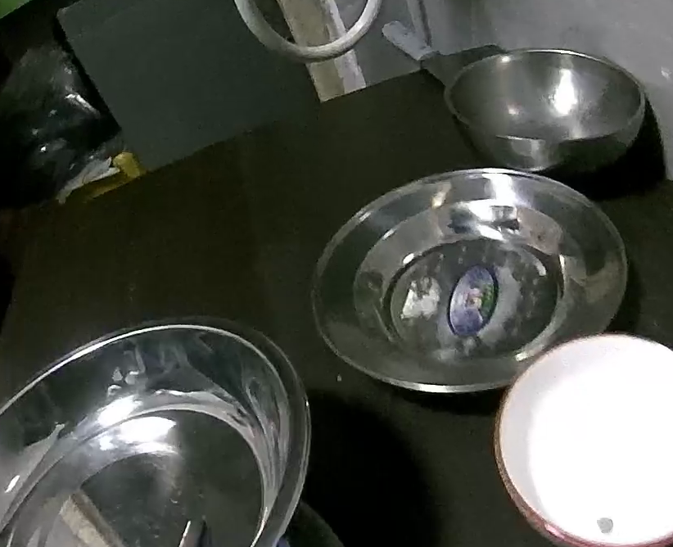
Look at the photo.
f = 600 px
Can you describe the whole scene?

A dark tabletop holds a wide, shallow metal dish with an oval sticker in its middle, a metal bowl behind it and a large shiny metal dish at the lower left. A white bowl with a reddish rim sits at the lower right. Behind the table are a dark panel, a crumpled black plastic bag and part of a pale ring.

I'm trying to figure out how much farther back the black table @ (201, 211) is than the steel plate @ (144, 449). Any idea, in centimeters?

25.2 cm

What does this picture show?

It shows several shiny metal dishes and a white bowl with a reddish rim on a dark table.

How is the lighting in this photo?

The scene is dim overall, but the white bowl is overexposed and the metal has bright glare.

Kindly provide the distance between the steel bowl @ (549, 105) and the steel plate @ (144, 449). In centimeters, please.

32.6 cm

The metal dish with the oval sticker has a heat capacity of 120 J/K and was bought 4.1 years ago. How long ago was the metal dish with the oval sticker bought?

4.1 years ago

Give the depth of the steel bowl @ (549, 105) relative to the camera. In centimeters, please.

37.8 cm

